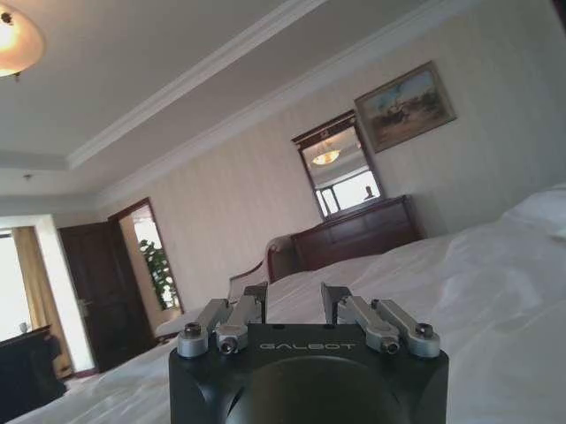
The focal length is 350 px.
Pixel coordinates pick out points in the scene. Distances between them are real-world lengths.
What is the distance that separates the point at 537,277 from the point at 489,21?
3417mm

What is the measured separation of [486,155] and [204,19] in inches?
104.89

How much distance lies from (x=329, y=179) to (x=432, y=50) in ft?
5.146

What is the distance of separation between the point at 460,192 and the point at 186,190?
3242 millimetres

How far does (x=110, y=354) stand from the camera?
179.58 inches

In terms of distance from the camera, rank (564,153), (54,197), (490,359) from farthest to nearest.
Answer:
(54,197) → (564,153) → (490,359)

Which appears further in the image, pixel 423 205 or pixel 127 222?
pixel 127 222

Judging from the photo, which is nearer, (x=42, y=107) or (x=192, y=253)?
(x=42, y=107)

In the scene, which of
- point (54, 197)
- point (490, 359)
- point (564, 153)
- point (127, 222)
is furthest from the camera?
point (127, 222)

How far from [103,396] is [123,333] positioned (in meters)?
4.616

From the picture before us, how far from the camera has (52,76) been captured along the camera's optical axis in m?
2.610

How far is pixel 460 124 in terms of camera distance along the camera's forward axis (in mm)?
3183

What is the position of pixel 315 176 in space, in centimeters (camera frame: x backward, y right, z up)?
(-379.0, 39.8, 42.3)

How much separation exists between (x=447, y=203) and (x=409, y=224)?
1.970 ft

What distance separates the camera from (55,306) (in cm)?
463.8

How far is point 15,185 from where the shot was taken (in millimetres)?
3839

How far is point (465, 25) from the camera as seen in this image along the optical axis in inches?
122.74

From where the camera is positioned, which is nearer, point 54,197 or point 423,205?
point 423,205

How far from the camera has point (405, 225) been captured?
297.9cm

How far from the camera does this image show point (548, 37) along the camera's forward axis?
9.383 feet

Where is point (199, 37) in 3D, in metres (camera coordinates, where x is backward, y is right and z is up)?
(-2.778, -0.642, 1.437)

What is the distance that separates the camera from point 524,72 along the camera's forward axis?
2942 mm

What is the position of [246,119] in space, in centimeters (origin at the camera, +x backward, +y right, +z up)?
(-410.2, -38.6, 113.1)
